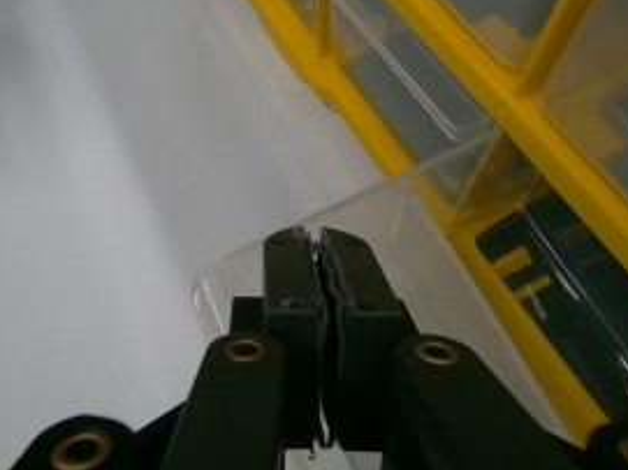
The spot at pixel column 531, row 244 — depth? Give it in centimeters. 24.3 centimeters
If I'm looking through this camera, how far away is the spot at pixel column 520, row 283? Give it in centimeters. 23.9 centimeters
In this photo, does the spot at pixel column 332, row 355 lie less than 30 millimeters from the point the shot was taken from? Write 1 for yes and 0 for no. 0
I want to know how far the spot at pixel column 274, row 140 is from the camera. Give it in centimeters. 29.4 centimeters
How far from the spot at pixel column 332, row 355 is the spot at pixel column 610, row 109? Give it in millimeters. 103 millimeters
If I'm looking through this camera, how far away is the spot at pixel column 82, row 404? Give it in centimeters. 24.1 centimeters
